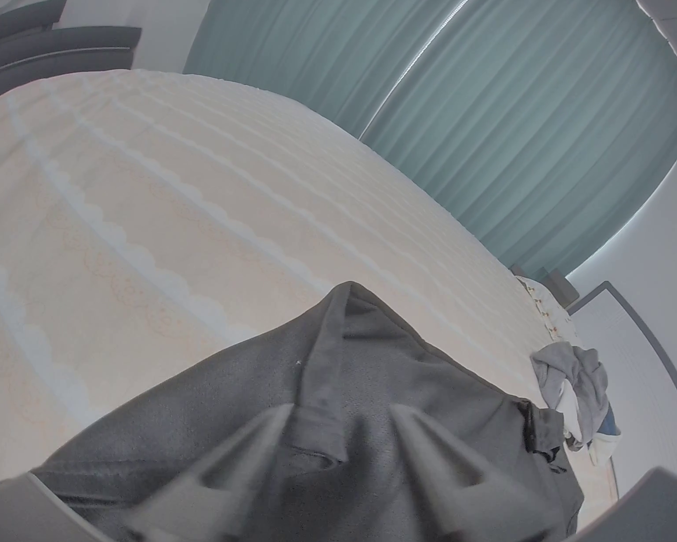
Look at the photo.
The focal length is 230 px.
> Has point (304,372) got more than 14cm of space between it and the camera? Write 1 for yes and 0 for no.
0
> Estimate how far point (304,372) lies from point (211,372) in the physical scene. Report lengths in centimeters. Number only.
4.3
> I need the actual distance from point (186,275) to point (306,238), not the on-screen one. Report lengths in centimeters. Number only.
11.4
